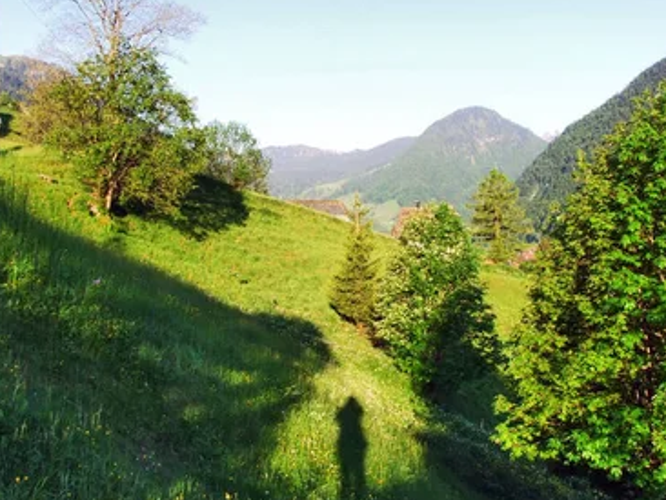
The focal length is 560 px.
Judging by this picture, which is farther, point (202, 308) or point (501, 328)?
point (501, 328)

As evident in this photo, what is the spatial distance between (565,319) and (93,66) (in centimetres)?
2742

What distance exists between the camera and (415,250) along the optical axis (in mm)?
32705

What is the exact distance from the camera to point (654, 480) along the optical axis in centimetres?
1422

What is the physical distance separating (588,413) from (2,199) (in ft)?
53.5

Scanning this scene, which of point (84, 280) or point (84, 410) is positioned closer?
point (84, 410)

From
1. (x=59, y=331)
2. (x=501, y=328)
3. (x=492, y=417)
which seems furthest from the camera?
(x=501, y=328)

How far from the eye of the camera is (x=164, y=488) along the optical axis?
641 cm

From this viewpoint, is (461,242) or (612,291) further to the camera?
(461,242)

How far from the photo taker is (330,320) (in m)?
38.2

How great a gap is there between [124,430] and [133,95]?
88.9ft

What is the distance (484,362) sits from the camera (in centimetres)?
3028

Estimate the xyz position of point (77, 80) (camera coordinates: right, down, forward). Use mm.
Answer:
(-14602, -9660, 31028)

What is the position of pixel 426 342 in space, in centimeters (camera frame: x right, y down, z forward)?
(500, 495, 3026)

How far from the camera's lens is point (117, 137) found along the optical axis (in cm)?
3011

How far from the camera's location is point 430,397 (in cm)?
3247

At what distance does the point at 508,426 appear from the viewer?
18895mm

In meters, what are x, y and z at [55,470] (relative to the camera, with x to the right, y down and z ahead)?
(-2.60, 2.06, 5.26)

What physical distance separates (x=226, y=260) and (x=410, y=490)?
27.6 metres

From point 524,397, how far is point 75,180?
2764 cm

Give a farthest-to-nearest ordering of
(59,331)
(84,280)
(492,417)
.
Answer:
(492,417), (84,280), (59,331)

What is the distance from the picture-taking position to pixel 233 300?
2754cm

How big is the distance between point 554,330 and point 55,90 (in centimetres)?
2839
